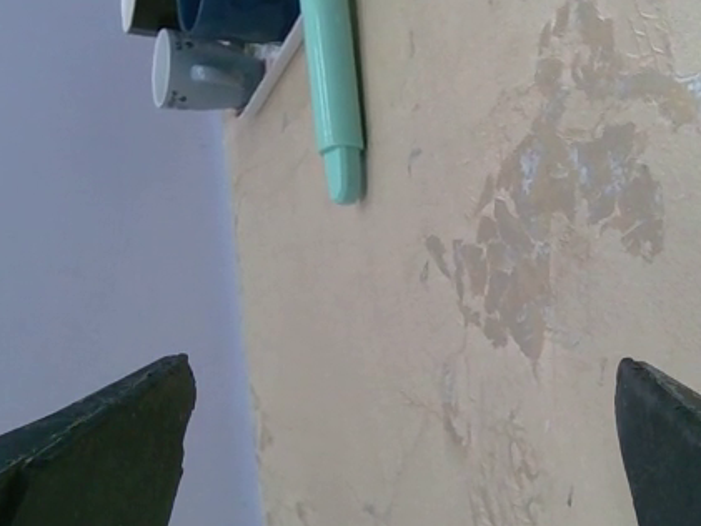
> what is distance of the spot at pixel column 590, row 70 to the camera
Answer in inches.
It's roughly 12in from the lens.
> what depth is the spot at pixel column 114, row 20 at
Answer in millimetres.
About 861mm.
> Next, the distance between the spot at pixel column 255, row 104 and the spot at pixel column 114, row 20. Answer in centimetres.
roughly 28cm
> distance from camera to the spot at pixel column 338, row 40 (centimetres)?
49cm.
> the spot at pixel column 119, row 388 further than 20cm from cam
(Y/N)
N
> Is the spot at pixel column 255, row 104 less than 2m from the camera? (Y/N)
Y
